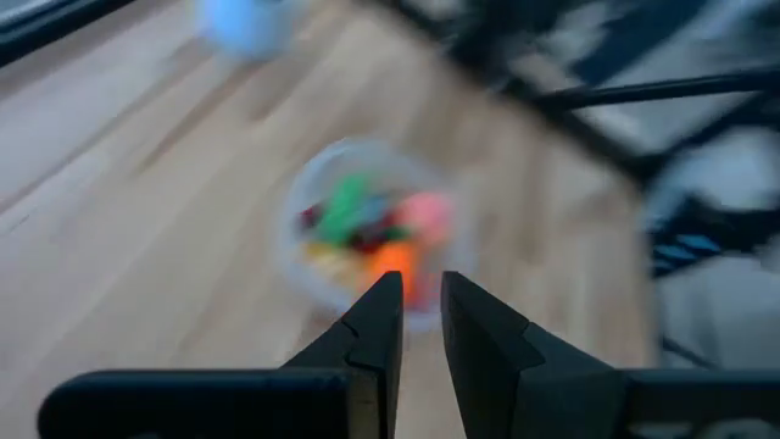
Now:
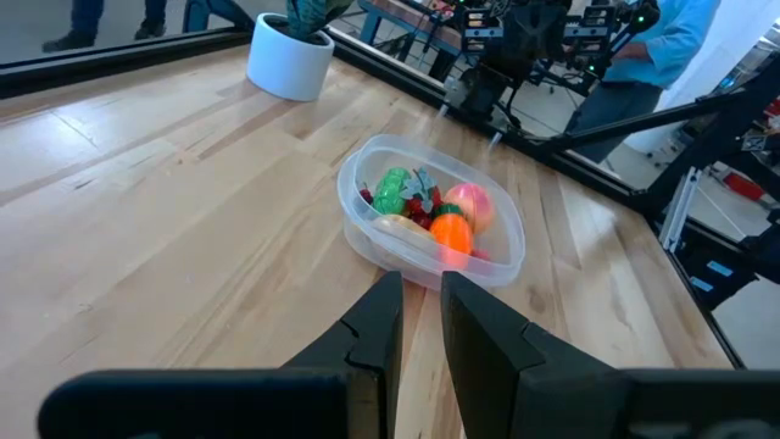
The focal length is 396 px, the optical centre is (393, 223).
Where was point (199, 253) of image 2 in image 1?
[139, 296]
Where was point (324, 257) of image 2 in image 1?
[266, 286]
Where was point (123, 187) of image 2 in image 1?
[61, 221]
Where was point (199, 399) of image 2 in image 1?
on the gripper
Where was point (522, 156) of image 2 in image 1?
[520, 109]
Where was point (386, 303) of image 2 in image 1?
on the gripper
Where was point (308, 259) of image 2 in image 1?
[250, 290]
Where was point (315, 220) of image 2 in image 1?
[262, 238]
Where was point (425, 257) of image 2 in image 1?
hidden
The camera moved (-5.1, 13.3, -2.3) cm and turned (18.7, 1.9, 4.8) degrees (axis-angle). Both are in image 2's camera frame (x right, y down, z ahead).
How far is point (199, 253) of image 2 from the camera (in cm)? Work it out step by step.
Same point in image 1: (139, 296)
Lens distortion: small
Without the rotation = (139, 296) rotated by (-18.7, -1.9, -4.8) degrees = (97, 474)
Shift in y = 474 - 253 = 221 px
Pixels from centre = 474 - 223 = 251 px
Depth = (focal length × move down - pixels from centre × move ahead) / shift = (396 × 13.3 - 251 × (-2.3)) / 221 = (5266.8 - (-577.3)) / 221 = 5844.1 / 221 = 26.4 cm
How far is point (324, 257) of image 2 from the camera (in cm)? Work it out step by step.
Same point in image 1: (266, 286)
Lens distortion: small
Without the rotation = (266, 286) rotated by (-18.7, -1.9, -4.8) degrees = (247, 446)
Shift in y = 446 - 257 = 189 px
Pixels from centre = 446 - 223 = 223 px
Depth = (focal length × move down - pixels from centre × move ahead) / shift = (396 × 13.3 - 223 × (-2.3)) / 189 = (5266.8 - (-512.9)) / 189 = 5779.7 / 189 = 30.6 cm
